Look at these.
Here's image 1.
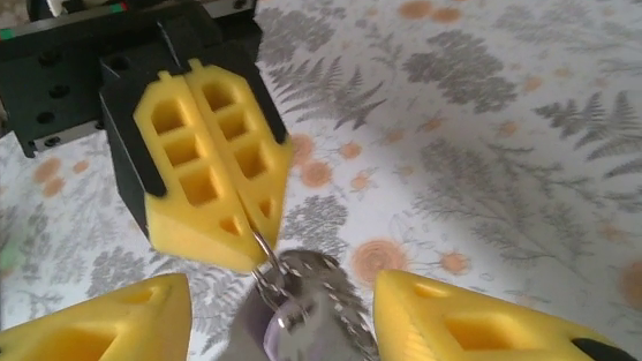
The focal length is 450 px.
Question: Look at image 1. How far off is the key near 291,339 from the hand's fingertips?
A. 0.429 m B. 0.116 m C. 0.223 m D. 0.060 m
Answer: D

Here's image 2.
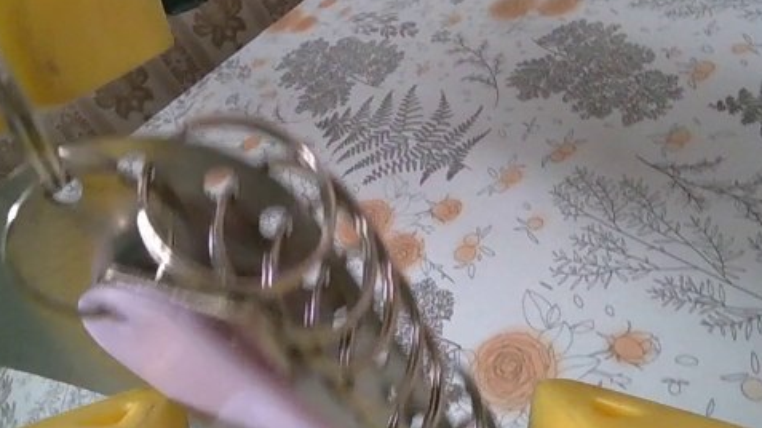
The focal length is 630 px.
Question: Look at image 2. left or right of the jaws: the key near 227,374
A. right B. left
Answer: B

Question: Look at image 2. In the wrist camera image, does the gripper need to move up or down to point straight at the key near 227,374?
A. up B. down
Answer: A

